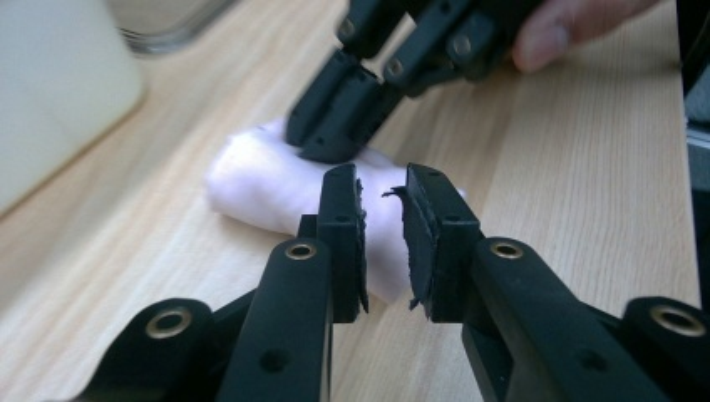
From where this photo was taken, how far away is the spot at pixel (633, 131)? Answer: Close to 183 mm.
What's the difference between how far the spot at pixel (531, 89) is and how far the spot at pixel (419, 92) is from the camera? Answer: Depth difference is 75 mm.
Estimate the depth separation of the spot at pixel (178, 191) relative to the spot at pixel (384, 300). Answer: About 32 mm.
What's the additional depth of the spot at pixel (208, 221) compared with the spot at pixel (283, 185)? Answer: Estimated 26 mm.
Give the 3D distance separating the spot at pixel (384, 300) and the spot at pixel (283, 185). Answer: Roughly 57 mm.
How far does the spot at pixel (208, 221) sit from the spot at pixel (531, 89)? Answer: ~183 mm
